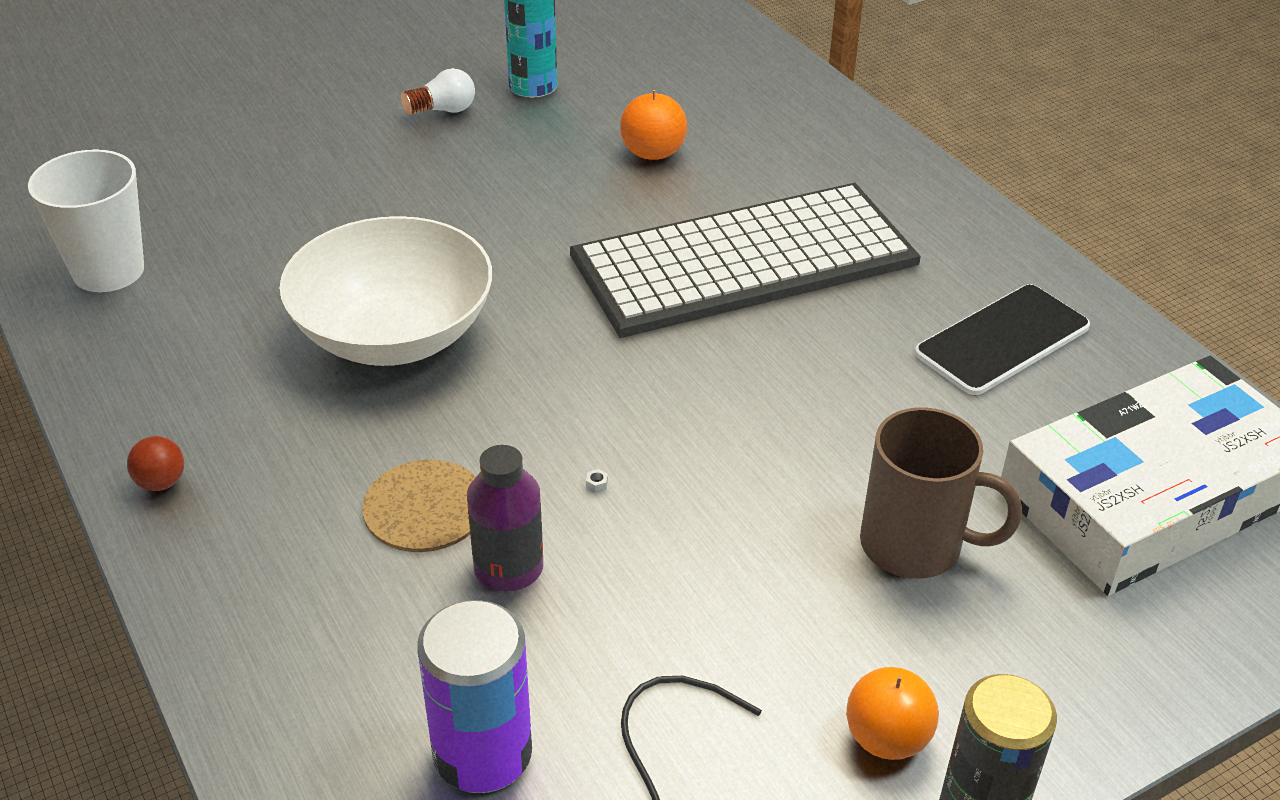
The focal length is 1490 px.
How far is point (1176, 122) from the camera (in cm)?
331.0
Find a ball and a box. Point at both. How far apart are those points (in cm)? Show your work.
Ball: pixel (155, 463), depth ~ 114.5 cm
Box: pixel (1151, 473), depth ~ 112.1 cm
Offset across the image ~ 75.6 cm
Depth offset = 114.5 - 112.1 = 2.4 cm
Distance = sqrt(offset across the image**2 + depth offset**2) = sqrt(75.6**2 + 2.4**2) = 75.6 cm
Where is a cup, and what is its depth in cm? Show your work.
Position in the image: (94, 228)
Edges: (68, 153), (132, 281)
Span in pixels = sqrt((132 - 68)**2 + (281 - 153)**2) = 143 px
Actual span ~ 12.6 cm
Depth = focal length * actual span / span in pixels = 1490 * 12.6 / 143 = 131.3 cm
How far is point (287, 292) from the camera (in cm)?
127.7
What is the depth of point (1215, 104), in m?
3.37
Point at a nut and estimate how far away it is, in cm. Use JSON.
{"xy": [596, 476], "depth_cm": 118.5}
